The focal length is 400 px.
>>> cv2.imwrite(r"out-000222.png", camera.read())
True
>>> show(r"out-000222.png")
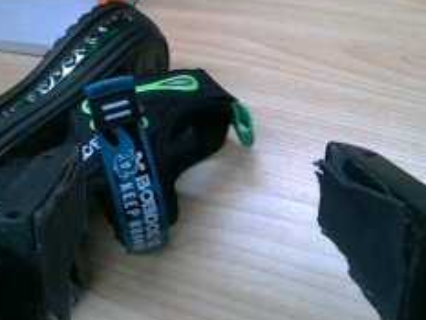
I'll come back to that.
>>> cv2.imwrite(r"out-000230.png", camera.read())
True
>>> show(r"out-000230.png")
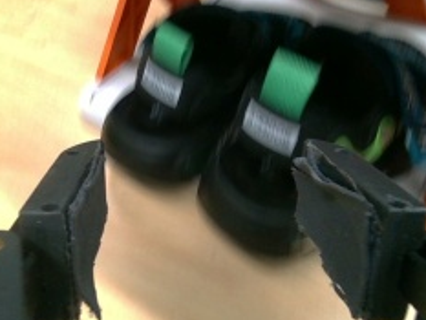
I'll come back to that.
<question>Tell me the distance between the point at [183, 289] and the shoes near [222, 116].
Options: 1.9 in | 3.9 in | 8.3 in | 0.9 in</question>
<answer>3.9 in</answer>
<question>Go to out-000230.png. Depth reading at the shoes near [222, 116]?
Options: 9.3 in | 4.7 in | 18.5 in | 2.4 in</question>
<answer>9.3 in</answer>
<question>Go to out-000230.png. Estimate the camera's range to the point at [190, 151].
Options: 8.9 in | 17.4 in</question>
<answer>8.9 in</answer>
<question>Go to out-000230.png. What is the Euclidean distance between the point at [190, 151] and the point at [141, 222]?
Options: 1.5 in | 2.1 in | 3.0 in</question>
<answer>2.1 in</answer>
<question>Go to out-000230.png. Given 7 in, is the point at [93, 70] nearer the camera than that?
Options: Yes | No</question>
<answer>No</answer>
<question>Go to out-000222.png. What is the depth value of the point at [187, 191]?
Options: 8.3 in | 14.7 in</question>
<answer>8.3 in</answer>
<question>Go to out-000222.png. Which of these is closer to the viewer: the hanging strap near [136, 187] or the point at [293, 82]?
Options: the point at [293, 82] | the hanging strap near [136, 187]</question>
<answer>the hanging strap near [136, 187]</answer>
